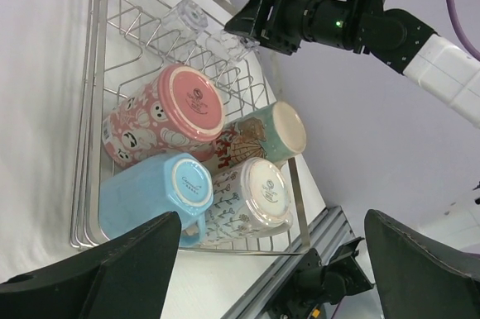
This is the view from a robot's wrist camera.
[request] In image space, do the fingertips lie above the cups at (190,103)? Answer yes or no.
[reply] No.
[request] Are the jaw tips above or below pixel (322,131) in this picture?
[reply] Below.
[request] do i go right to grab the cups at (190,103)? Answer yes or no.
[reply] No.
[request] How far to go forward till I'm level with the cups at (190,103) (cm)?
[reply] 18.7
